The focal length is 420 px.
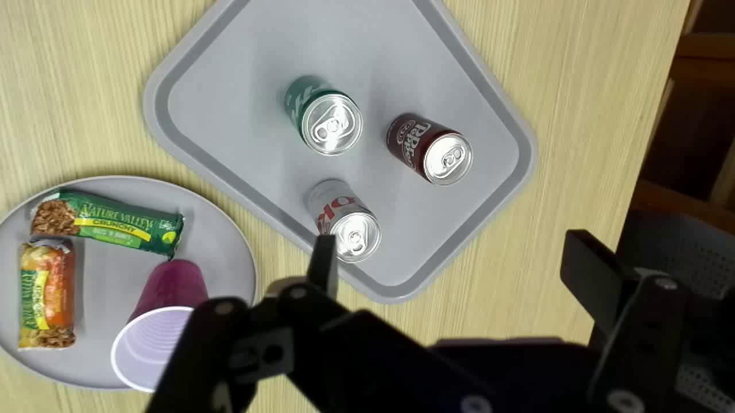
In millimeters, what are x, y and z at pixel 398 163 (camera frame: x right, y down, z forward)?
(34, -53, 510)

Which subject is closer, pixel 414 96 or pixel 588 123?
pixel 414 96

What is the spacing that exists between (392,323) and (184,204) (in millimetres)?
328

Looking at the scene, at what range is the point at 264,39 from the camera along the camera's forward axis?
41.5cm

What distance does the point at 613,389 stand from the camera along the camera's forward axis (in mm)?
74

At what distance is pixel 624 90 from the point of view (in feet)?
1.882

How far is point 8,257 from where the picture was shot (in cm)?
41.0

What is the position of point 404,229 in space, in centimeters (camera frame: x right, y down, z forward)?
(4.5, 2.9, 55.1)

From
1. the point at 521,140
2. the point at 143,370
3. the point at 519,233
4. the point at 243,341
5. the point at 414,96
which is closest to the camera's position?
the point at 243,341

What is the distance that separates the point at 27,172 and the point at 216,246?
186 millimetres

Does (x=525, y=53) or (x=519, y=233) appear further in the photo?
(x=519, y=233)

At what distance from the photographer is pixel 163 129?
40.2cm

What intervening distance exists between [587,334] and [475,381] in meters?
0.799

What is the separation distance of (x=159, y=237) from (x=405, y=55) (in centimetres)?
31.9

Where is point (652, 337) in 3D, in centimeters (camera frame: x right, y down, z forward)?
(6.0, 2.8, 9.0)

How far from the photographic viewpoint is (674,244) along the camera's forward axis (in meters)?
0.804

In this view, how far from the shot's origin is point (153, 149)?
0.422 m

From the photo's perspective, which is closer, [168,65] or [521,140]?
[168,65]

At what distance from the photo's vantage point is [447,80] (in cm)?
48.9

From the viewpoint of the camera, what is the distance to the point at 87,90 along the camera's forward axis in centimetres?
38.7

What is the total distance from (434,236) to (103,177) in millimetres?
388

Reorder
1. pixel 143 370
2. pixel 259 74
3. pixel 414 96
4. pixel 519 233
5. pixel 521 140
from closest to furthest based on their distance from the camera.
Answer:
pixel 143 370 → pixel 259 74 → pixel 414 96 → pixel 521 140 → pixel 519 233

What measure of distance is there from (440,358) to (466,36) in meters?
0.450
